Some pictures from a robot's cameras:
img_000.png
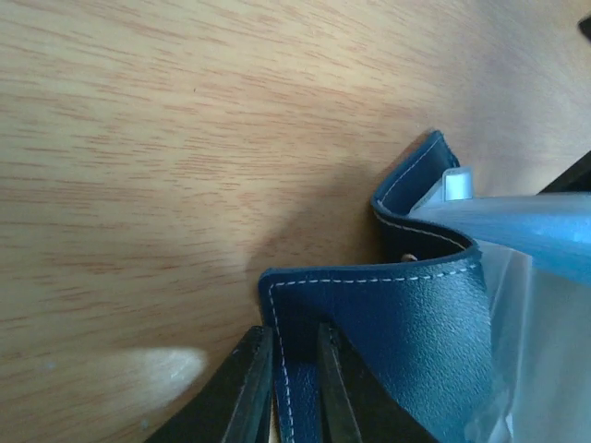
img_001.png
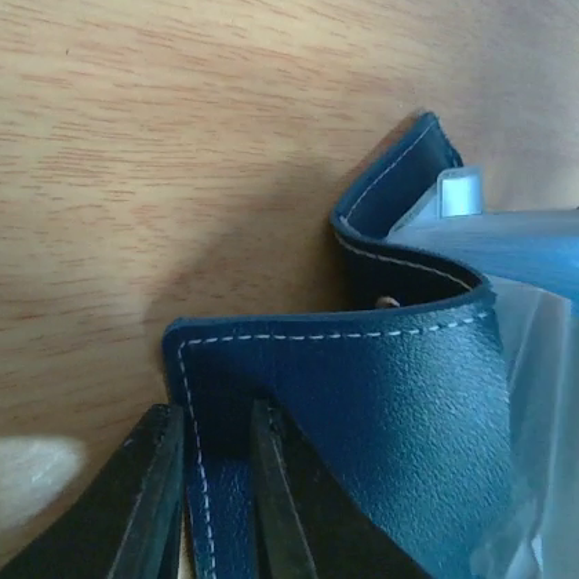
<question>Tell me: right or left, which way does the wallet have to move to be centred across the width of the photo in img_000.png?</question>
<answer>left</answer>
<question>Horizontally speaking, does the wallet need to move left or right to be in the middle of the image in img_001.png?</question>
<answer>left</answer>
